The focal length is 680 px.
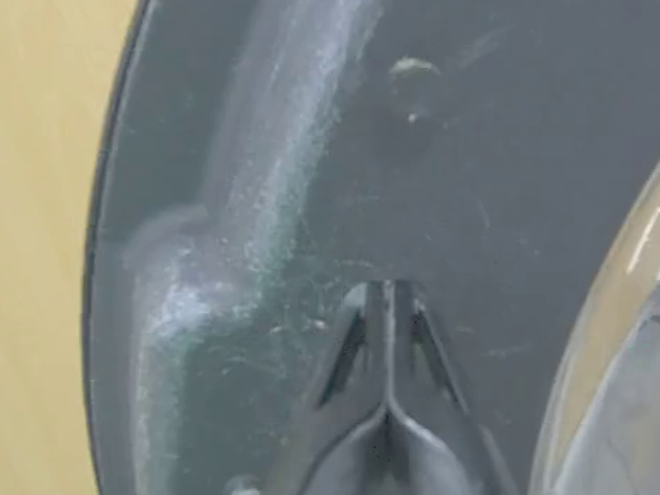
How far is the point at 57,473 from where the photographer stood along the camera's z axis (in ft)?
1.838

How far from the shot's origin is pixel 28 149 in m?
0.485

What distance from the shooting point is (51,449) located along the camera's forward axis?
21.70 inches

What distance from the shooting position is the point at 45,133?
1.624 ft
